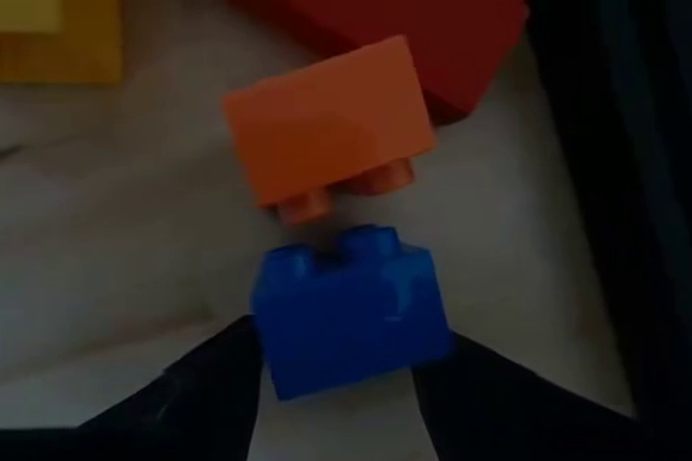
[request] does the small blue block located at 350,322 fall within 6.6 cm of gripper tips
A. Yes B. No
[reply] A. Yes
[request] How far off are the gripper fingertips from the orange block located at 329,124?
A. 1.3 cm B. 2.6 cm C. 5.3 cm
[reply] C. 5.3 cm
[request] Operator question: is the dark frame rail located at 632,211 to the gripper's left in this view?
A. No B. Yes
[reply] A. No
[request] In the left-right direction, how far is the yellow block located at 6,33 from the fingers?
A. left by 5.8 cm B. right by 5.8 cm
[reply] A. left by 5.8 cm
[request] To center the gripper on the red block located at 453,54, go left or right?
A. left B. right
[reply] B. right
